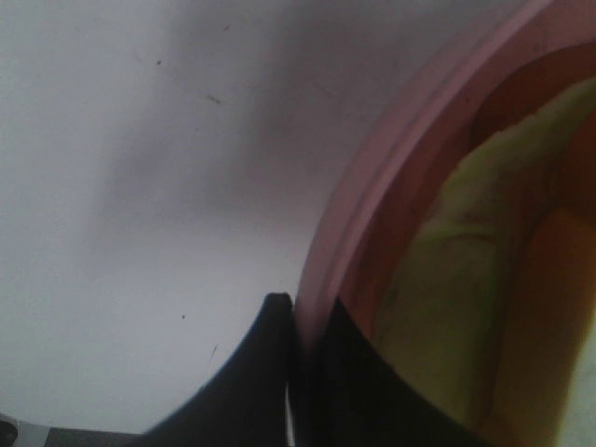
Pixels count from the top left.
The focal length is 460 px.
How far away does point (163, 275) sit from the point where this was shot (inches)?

Roughly 7.8 in from the viewpoint.

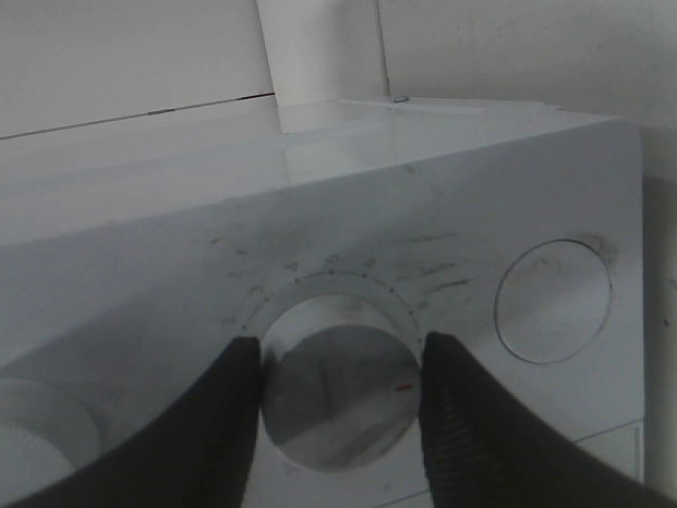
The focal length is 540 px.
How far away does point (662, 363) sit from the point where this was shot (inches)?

Roughly 7.2 in from the viewpoint.

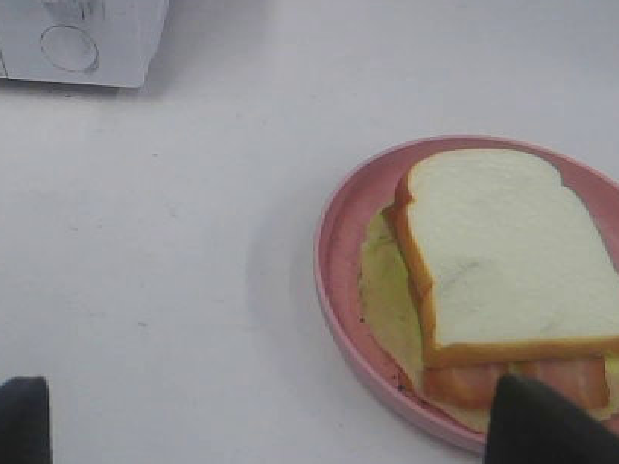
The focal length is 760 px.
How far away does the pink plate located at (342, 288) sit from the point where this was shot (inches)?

Roughly 16.7 in from the viewpoint.

